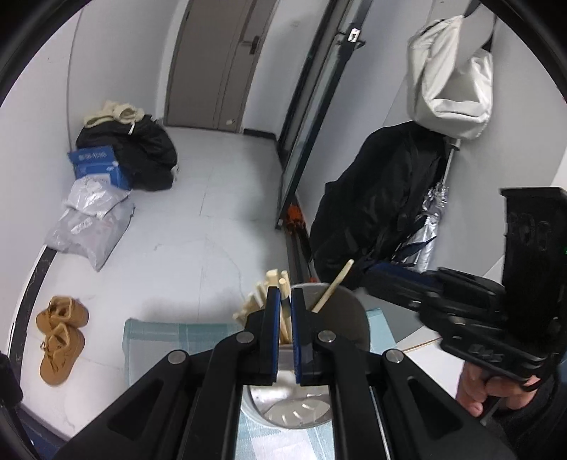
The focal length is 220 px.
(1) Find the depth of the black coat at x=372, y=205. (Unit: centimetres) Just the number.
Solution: 38.5
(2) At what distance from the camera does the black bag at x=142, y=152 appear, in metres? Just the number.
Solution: 0.841
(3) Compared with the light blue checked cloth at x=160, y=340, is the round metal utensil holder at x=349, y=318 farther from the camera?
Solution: No.
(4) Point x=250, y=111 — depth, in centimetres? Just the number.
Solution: 194.4
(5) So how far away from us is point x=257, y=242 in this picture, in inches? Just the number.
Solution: 40.9
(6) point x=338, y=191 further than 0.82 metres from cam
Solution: No.
